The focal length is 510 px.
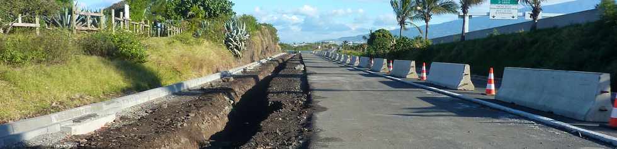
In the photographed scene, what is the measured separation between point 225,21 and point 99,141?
30565mm

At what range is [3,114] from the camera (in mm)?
8094

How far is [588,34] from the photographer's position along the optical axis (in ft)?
59.5

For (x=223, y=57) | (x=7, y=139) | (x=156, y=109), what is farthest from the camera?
(x=223, y=57)

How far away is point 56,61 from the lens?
464 inches

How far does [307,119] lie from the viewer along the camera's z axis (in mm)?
9516

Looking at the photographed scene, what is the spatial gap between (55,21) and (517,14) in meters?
29.4

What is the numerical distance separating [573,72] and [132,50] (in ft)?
39.6

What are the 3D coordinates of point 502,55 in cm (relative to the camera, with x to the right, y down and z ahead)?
(944, -91, 2497)

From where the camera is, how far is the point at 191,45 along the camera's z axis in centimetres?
2341

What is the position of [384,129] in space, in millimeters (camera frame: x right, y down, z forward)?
(1212, 863, 8117)

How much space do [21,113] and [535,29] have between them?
2518cm

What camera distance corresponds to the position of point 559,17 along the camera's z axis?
27.0 m

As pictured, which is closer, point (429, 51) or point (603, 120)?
point (603, 120)

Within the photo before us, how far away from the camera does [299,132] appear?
820 centimetres

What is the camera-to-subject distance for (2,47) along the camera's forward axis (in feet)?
34.7

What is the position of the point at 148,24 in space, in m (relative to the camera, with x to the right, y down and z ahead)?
(-7.59, -2.35, 24.38)

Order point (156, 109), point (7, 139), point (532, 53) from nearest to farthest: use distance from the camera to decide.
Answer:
point (7, 139) → point (156, 109) → point (532, 53)

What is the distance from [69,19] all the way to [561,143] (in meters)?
15.6

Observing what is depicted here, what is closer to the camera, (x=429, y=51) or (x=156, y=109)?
(x=156, y=109)

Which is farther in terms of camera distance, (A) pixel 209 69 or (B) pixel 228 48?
(B) pixel 228 48

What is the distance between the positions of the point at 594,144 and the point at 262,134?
4.81m

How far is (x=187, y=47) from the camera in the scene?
22203mm
